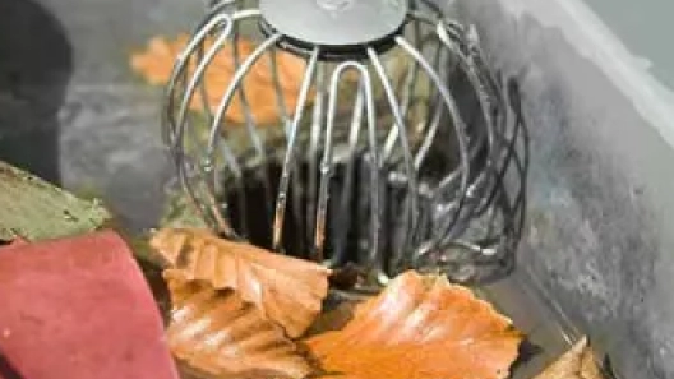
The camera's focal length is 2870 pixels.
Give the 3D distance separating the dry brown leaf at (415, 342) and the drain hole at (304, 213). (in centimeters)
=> 9.0 cm
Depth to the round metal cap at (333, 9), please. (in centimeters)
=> 91.4 cm
